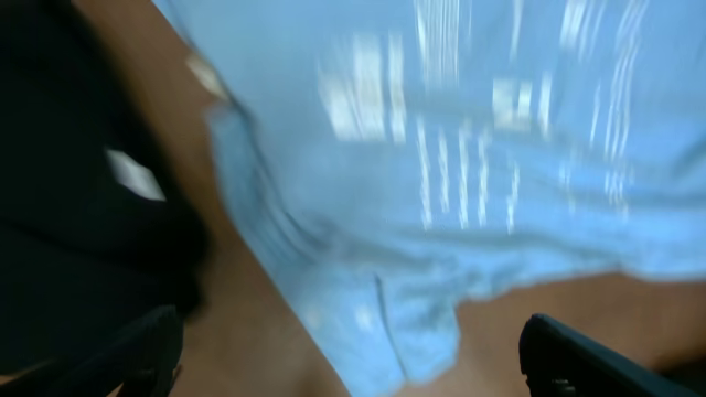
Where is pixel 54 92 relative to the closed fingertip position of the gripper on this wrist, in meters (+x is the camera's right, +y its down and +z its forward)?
(-0.180, -0.099, 0.119)

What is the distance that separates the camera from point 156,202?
9.94 inches

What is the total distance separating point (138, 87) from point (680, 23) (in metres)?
0.535

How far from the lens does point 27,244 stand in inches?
9.09

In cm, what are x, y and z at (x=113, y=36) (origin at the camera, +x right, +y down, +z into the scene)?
(-20.4, -13.8, 30.1)

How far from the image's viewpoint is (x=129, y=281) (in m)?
0.249

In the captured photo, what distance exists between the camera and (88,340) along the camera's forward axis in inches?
10.33

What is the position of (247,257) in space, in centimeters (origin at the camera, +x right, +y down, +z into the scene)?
(-10.3, 5.6, 34.5)

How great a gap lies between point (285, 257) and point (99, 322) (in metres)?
0.153

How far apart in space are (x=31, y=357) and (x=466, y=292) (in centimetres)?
37.7

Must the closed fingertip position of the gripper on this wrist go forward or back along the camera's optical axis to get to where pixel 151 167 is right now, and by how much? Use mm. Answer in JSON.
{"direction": "forward", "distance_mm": 159}

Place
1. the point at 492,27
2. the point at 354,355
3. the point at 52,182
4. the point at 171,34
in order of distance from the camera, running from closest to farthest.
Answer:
the point at 52,182
the point at 171,34
the point at 492,27
the point at 354,355

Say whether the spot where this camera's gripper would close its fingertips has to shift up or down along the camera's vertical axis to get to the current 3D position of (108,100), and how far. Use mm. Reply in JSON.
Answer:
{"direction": "up", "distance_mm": 98}

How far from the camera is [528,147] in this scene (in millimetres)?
367

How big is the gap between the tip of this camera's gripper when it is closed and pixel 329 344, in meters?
0.300

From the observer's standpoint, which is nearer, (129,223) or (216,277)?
(129,223)

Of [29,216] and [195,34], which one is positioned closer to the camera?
[29,216]

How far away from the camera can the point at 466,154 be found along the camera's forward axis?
1.179 ft

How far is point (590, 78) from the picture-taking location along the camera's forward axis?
364mm

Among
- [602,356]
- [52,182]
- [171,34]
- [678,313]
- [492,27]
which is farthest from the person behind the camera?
[678,313]

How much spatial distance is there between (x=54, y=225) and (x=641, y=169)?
53.8 centimetres

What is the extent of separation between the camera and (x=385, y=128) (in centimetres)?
34.4

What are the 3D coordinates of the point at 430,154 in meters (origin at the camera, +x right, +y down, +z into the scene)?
(0.076, -0.044, 0.354)

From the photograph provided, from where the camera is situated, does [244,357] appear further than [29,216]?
Yes

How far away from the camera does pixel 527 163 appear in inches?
14.55

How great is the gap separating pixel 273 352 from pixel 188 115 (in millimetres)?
244

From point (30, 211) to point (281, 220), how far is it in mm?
182
